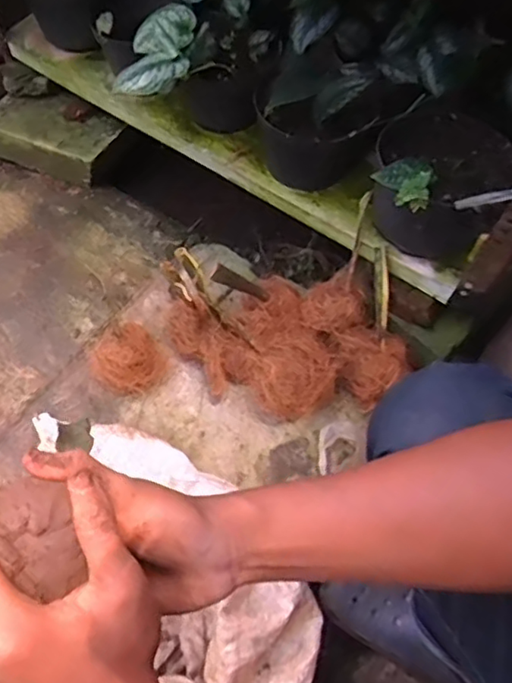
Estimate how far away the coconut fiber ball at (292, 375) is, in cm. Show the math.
Endpoints: (292, 330), (292, 421)
Actual size ≈ 13.1 cm
Size in pixels = 421 - 330 = 91 px
Focal length ≈ 590 px
Distance from the camera = focal length · actual size / size in pixels = 590 · 13.1 / 91 = 84.9 cm
